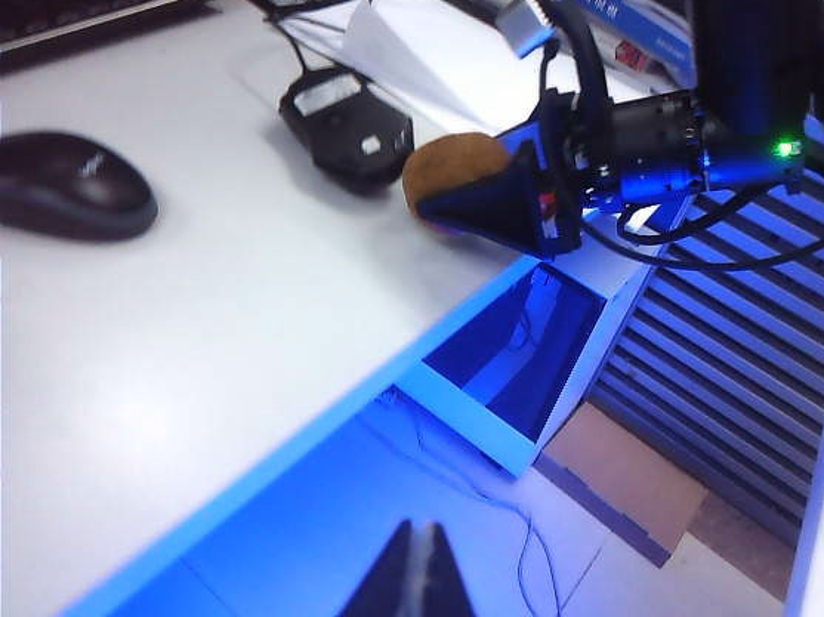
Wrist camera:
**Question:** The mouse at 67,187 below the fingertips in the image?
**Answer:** No.

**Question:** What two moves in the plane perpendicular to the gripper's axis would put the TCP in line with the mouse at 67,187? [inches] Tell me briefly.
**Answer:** Go 8.0in left and 2.0in down.

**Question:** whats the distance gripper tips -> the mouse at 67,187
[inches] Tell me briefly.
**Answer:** About 12.8in from the mouse at 67,187.

